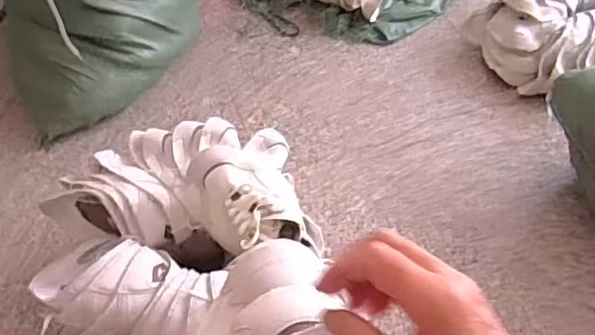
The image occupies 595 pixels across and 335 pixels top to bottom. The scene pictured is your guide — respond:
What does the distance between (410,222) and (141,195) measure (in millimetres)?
513

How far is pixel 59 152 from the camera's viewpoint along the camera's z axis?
124.7cm

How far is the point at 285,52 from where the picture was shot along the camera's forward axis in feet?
4.755

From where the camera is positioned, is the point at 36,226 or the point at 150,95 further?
the point at 150,95

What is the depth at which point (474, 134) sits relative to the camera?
4.058ft

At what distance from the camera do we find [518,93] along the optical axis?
4.260 ft

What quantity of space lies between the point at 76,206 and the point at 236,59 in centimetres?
64.9

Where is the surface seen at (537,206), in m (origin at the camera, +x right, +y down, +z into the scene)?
(0.477, 0.078, 1.097)

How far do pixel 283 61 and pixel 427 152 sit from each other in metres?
0.451

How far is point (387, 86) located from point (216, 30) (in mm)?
496

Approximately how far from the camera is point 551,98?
1.068 m

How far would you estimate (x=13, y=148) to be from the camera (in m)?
1.273

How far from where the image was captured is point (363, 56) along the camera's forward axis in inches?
55.80

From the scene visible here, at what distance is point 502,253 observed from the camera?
40.77 inches

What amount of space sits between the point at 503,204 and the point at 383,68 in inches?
18.44

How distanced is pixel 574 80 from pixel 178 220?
735 millimetres

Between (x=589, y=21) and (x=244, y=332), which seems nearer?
(x=244, y=332)

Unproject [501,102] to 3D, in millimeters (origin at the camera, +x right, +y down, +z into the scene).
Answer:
(474, -149, 1296)

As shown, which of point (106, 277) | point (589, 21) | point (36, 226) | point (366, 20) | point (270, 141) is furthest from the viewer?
point (366, 20)

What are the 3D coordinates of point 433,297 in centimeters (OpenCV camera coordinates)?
(6.6, 6.3, 26.6)

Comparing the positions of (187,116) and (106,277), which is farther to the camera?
(187,116)

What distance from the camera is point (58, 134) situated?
49.61 inches

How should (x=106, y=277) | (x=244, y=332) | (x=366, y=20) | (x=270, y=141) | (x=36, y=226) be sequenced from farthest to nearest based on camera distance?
(x=366, y=20), (x=36, y=226), (x=270, y=141), (x=106, y=277), (x=244, y=332)
